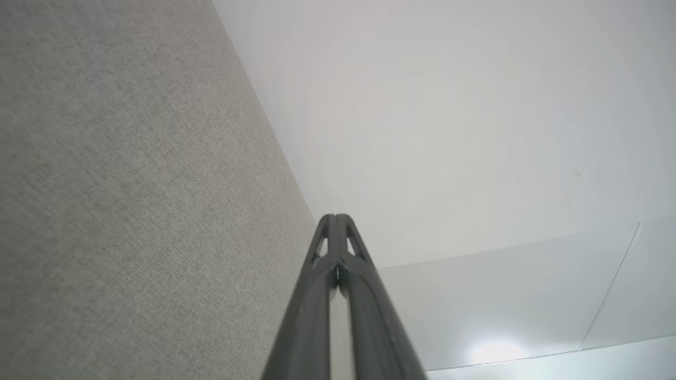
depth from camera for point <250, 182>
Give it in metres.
0.292 metres.

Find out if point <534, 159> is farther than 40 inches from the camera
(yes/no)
No.

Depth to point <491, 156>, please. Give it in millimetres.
541 millimetres.

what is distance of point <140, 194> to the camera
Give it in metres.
0.162 metres.

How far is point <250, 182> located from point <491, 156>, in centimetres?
49.7 centimetres.

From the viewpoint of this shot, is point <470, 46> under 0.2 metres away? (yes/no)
No.

